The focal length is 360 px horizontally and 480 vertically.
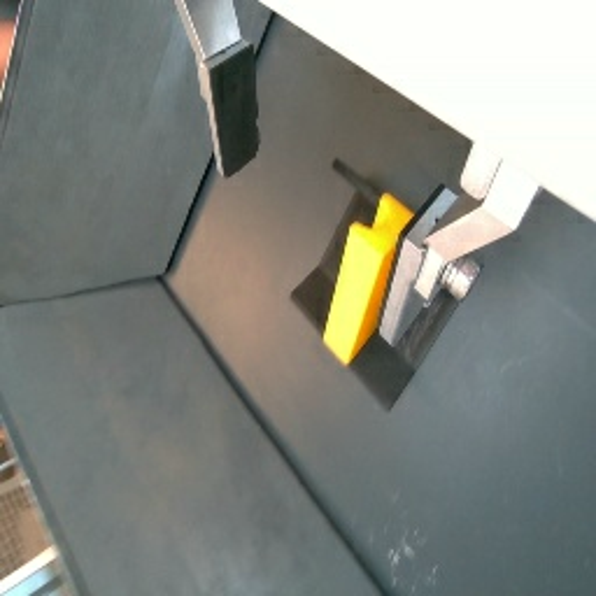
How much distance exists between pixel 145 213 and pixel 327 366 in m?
0.256

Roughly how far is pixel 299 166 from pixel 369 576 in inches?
12.36

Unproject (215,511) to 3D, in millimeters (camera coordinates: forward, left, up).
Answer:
(366, 77, -162)

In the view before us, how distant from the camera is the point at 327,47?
0.359m

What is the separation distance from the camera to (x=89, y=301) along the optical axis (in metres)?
0.460

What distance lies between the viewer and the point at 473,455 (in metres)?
0.308

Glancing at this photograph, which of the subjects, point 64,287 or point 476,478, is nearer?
point 476,478

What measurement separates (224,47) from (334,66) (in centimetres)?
24.8

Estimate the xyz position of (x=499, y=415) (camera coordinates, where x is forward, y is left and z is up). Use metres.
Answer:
(0.298, -0.172, -0.073)

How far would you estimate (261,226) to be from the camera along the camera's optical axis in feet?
1.320

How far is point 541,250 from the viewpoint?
0.280m

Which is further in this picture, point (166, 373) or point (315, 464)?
point (166, 373)

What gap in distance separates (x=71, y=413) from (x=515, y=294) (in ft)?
1.483

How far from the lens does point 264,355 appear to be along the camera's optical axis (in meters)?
0.407

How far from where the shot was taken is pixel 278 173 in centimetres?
39.0

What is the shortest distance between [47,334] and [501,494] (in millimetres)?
501

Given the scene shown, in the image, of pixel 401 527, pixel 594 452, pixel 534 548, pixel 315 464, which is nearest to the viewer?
pixel 594 452

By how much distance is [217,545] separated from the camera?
0.353 metres

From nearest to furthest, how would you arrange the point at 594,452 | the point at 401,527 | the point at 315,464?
the point at 594,452
the point at 401,527
the point at 315,464

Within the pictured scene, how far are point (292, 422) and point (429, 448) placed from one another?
0.141 metres

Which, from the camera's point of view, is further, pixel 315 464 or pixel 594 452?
pixel 315 464

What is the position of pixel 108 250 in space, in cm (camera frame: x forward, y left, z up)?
(44.7, 22.6, 4.4)

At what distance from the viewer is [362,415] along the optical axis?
0.355 metres
